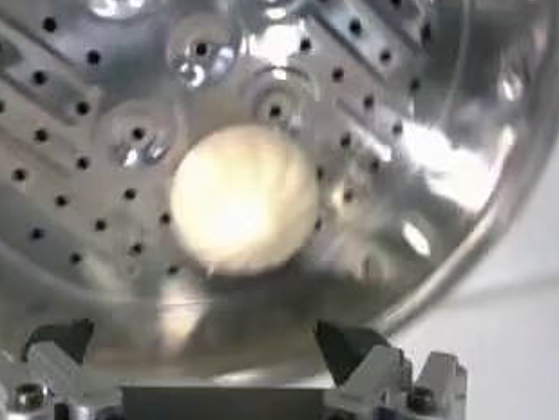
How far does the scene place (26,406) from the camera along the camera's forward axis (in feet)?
0.451

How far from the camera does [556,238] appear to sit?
0.621 metres

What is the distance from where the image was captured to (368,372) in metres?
0.178

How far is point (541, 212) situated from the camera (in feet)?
2.169

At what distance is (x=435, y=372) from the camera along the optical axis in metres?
0.179

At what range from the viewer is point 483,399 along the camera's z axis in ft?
1.523

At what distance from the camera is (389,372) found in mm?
180

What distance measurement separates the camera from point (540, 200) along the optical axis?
0.680 m

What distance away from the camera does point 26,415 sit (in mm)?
133
